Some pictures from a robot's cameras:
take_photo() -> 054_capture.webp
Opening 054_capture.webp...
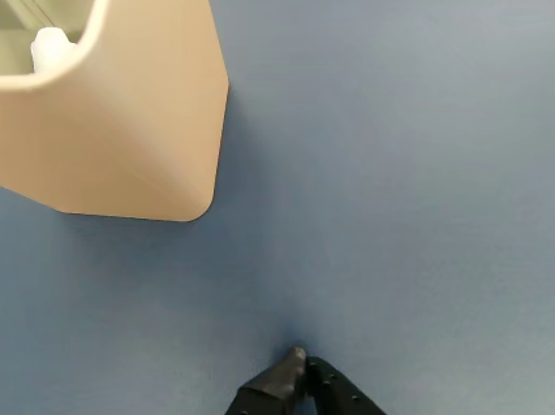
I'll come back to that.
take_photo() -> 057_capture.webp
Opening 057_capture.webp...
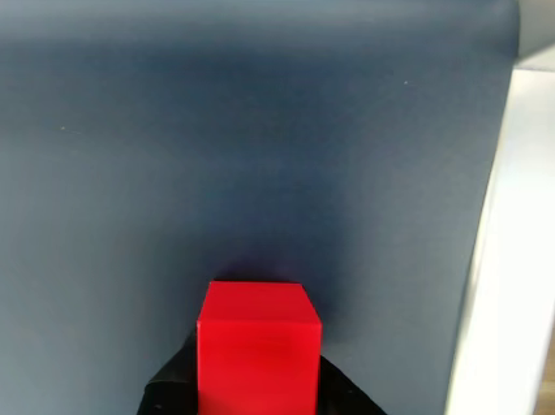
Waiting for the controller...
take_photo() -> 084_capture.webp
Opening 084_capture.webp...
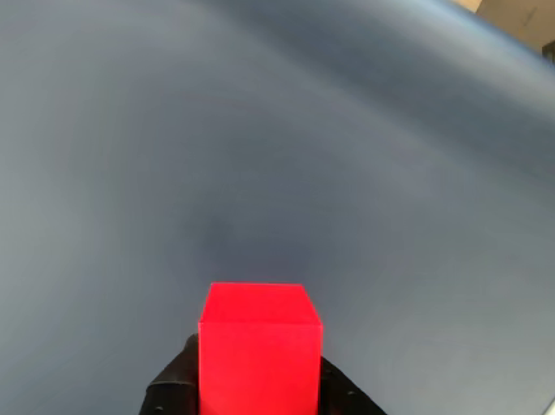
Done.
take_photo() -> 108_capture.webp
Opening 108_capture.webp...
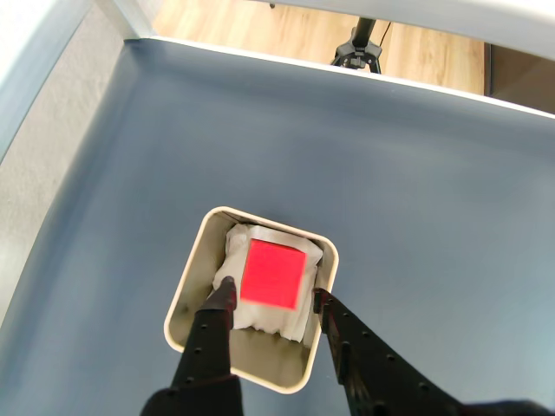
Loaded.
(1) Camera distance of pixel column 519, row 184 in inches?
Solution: It's about 7.9 in away.
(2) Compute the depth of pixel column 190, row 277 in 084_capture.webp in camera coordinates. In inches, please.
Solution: Roughly 7.3 in.
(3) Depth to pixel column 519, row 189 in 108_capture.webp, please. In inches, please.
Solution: Somewhere near 7.9 in.
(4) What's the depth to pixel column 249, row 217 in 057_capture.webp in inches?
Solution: Looks like 5.3 in.
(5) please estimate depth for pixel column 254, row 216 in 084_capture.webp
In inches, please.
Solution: Roughly 7.4 in.
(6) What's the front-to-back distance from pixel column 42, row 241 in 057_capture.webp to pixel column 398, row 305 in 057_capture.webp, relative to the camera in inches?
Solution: by 1.0 in
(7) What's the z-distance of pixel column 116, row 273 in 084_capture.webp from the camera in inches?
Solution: 7.2 in from the camera.
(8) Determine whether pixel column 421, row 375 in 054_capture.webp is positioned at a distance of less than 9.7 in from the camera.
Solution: yep
